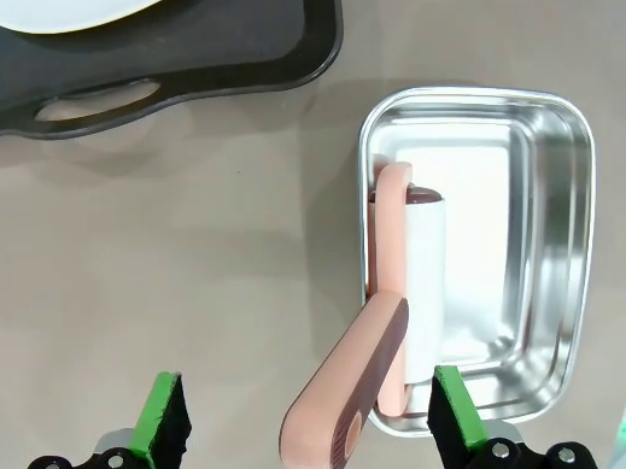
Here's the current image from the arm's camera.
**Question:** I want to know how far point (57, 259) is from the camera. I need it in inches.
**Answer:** ~10.2 inches.

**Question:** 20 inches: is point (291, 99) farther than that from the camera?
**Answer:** No.

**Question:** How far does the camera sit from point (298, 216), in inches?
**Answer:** ~10.1 inches.

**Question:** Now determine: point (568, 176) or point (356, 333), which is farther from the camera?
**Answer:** Point (568, 176).

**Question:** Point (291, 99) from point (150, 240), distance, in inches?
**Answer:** ~4.7 inches.

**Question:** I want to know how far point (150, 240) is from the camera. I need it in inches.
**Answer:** ~10.1 inches.

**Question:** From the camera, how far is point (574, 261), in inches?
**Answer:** ~8.5 inches.

